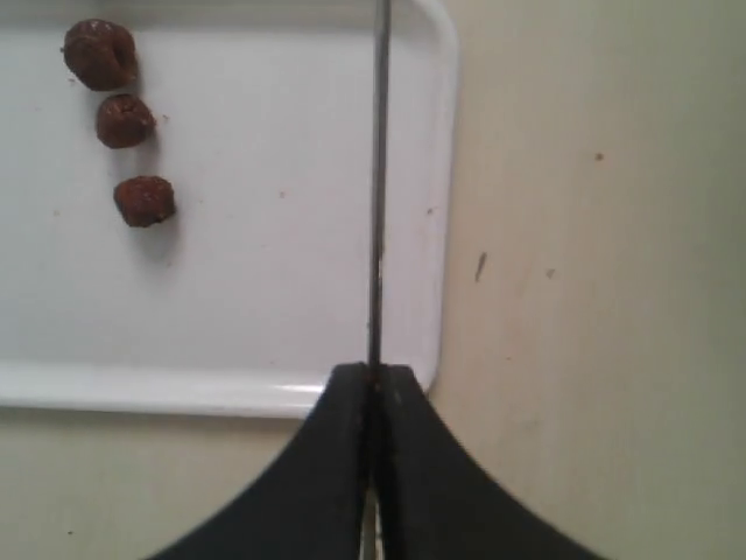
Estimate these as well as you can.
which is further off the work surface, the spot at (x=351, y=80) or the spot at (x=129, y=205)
Of the spot at (x=351, y=80) and the spot at (x=129, y=205), the spot at (x=129, y=205) is higher.
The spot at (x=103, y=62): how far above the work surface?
The spot at (x=103, y=62) is 1.6 cm above the work surface.
